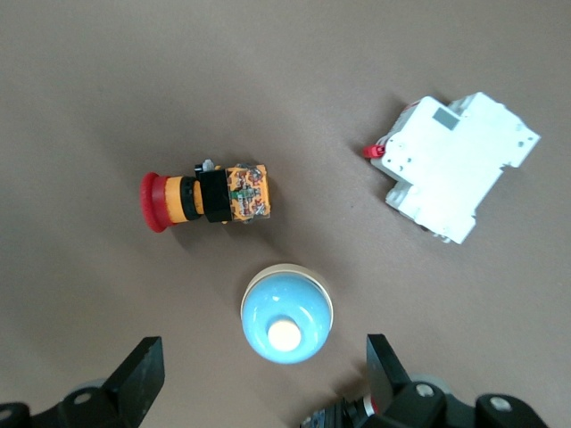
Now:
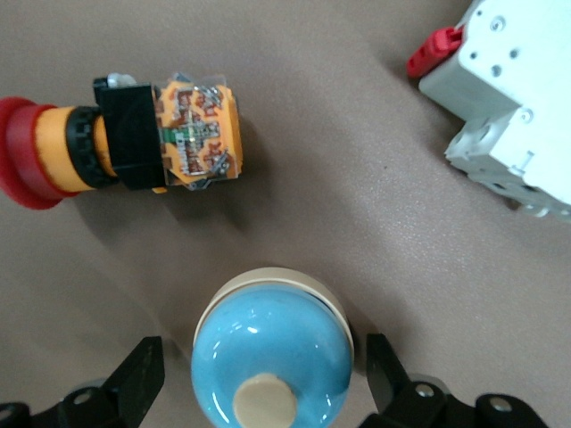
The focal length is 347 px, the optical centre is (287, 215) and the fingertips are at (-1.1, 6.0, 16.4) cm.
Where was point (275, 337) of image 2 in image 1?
[289, 302]
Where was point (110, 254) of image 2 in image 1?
[189, 256]
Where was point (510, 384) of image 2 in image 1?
[425, 331]
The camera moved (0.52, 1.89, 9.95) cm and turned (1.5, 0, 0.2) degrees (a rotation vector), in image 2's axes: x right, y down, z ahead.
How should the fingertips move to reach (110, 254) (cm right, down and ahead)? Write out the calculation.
Same point in image 1: (189, 256)
Lens distortion: small
Corrected for the turn = (189, 256) rotated by (-1.5, 0, -0.2) degrees = (189, 266)
Shift in x = 189 - 110 = 79 px
Pixels from centre = 189 - 287 = -98 px
Depth = (focal length * move right - pixels from centre * move ahead) / shift = (347 * 0.52 - (-98) * 9.95) / 79 = (180.44 - (-975.1)) / 79 = 1155.54 / 79 = 14.6 cm
Right of the camera = (x - centre x) * depth / focal length = (110 - 287) * 14.6 / 347 = -7.4 cm
Down from the camera = (y - centre y) * depth / focal length = (254 - 215) * 14.6 / 347 = 1.6 cm
From the fingertips = (right, down, depth) - fingertips = (-7.4, 1.6, 14.6) - (-1.1, 6.0, 16.4) = (-6.3, -4.4, -1.8) cm
Between the fingers? no
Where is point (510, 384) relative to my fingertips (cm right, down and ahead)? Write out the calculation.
Same point in image 1: (425, 331)
Lens distortion: small
Corrected for the turn = (425, 331) rotated by (-1.5, 0, -0.2) degrees = (427, 341)
Shift in x = 427 - 510 = -83 px
Pixels from centre = 427 - 287 = 140 px
Depth = (focal length * move right - pixels from centre * move ahead) / shift = (347 * 0.52 - 140 * 9.95) / (-83) = (180.44 - 1393) / (-83) = -1212.56 / (-83) = 14.6 cm
Right of the camera = (x - centre x) * depth / focal length = (510 - 287) * 14.6 / 347 = 9.4 cm
Down from the camera = (y - centre y) * depth / focal length = (384 - 215) * 14.6 / 347 = 7.1 cm
From the fingertips = (right, down, depth) - fingertips = (9.4, 7.1, 14.6) - (-1.1, 6.0, 16.4) = (10.5, 1.1, -1.8) cm
Between the fingers? no
